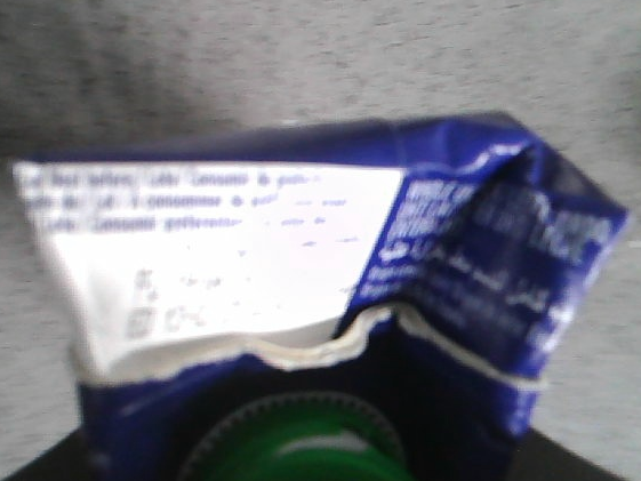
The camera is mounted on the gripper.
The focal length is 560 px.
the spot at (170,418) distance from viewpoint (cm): 7.1
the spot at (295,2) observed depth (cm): 27.5
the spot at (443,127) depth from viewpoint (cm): 7.2
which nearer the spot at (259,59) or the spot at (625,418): spot at (259,59)
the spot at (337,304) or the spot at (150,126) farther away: spot at (150,126)
